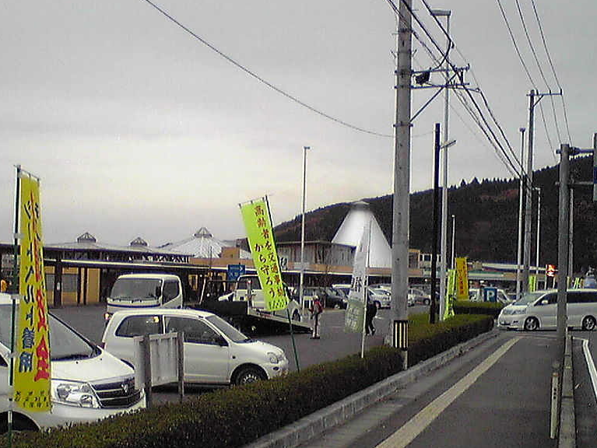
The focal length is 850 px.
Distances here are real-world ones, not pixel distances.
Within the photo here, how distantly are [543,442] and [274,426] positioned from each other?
3472mm

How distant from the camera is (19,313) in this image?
5771 millimetres

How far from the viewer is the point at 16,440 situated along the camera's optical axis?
6003 mm

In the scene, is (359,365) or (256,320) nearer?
(359,365)

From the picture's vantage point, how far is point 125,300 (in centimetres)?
2481

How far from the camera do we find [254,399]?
8935 millimetres

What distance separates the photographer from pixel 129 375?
845cm

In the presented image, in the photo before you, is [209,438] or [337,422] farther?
[337,422]

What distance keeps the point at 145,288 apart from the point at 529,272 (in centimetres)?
4700

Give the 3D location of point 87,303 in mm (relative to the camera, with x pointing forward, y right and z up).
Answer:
(51559, -13044, -4934)

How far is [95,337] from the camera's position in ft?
86.6

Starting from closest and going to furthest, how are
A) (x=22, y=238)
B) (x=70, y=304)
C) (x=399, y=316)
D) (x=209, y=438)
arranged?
1. (x=22, y=238)
2. (x=209, y=438)
3. (x=399, y=316)
4. (x=70, y=304)

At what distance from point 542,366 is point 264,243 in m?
11.5

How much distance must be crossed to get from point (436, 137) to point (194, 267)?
89.6 ft

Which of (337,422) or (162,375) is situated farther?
(337,422)

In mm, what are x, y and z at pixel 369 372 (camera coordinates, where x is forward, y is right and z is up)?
(14068, 1171, -2477)

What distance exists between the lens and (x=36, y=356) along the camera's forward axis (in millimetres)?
5880

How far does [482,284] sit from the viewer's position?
199 feet

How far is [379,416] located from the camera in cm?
1237

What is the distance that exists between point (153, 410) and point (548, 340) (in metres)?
27.0

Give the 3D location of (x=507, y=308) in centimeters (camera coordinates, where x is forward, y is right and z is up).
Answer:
(3867, 940, -382)

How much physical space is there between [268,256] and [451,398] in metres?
4.48

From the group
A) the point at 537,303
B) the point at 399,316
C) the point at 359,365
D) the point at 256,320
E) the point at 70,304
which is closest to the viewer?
the point at 359,365
